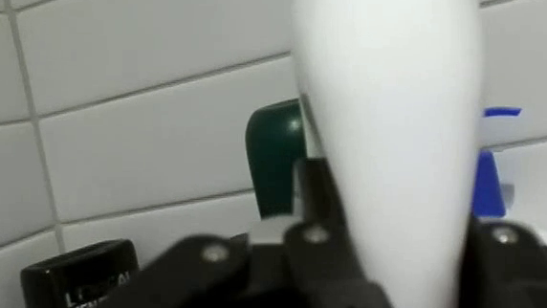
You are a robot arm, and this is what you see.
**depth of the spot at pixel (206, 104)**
425 millimeters.

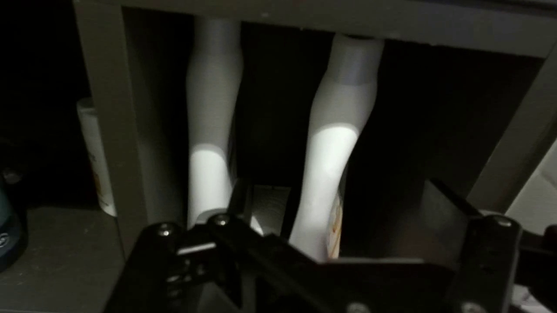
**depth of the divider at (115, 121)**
162 millimeters.

